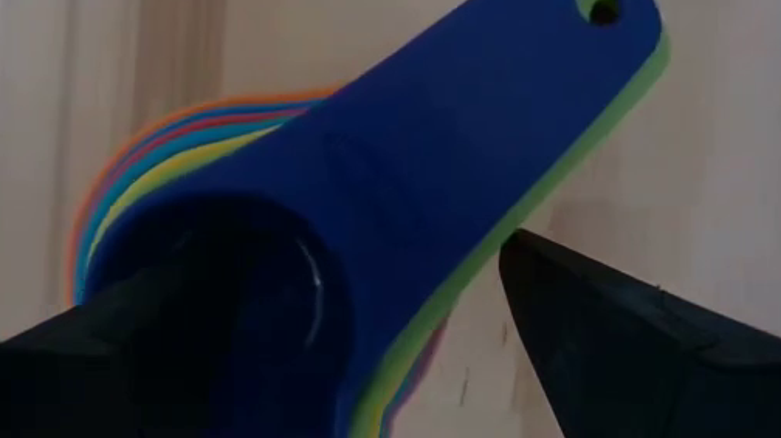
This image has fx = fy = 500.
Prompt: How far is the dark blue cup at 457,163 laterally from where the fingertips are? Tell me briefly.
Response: Maybe 1.1 cm to the right.

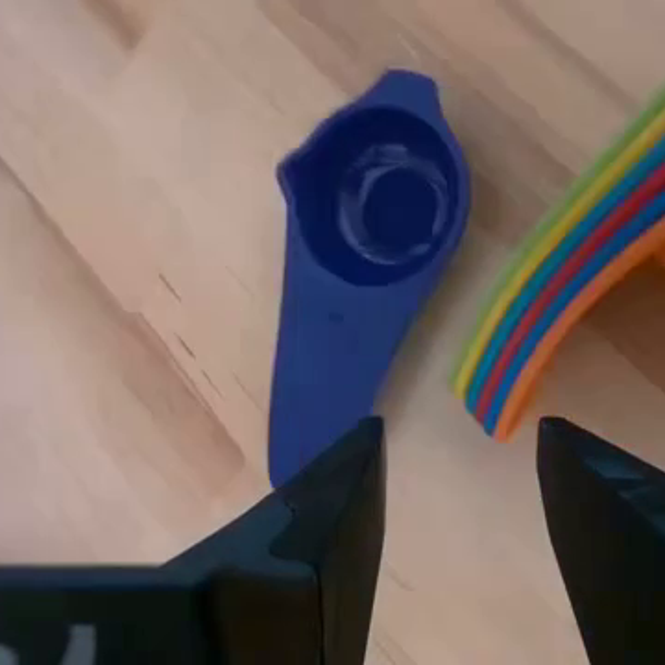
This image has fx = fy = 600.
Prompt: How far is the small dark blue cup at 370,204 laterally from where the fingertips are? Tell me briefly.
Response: Maybe 2.4 cm to the left.

